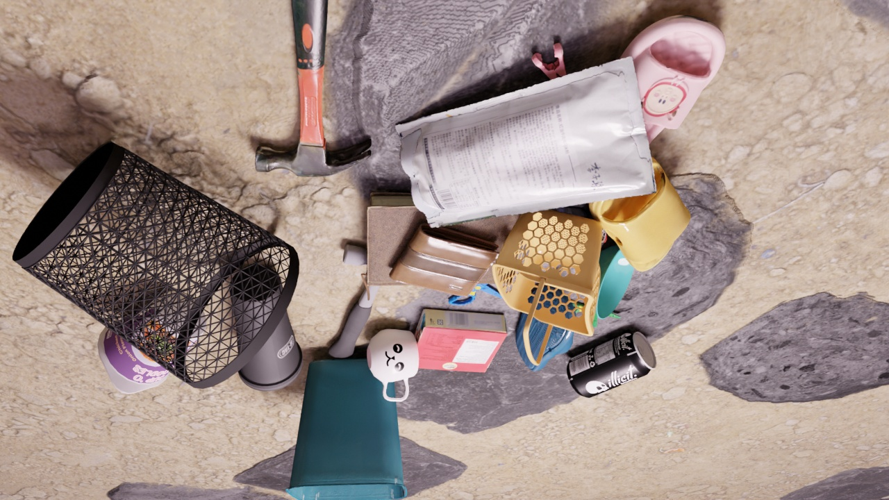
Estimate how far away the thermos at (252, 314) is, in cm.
98.5
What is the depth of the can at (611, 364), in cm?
115.7
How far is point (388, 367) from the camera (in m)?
1.04
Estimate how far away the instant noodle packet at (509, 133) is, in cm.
71.2
